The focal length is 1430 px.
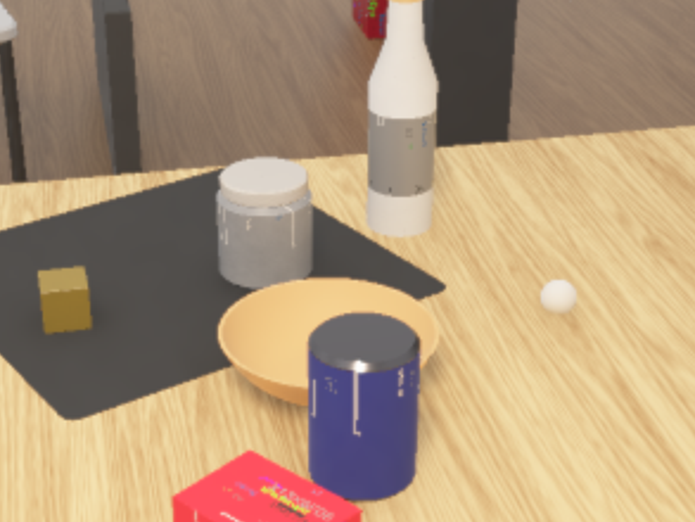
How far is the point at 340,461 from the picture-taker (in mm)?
949

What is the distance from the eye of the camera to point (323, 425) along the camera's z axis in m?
0.945

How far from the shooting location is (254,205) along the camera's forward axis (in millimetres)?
1187

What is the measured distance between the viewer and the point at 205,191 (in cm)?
141.1

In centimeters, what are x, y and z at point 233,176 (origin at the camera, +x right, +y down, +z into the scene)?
(-9.7, -7.1, 121.1)

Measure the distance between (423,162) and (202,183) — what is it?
0.248 m

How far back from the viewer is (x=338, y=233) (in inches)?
52.28

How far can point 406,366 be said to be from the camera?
0.925 meters

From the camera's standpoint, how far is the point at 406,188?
4.272ft

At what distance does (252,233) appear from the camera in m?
1.196

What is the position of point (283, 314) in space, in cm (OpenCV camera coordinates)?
(-5.1, 4.3, 114.3)

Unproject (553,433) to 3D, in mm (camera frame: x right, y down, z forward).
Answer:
(147, 123, 1044)

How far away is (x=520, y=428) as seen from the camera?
1048mm
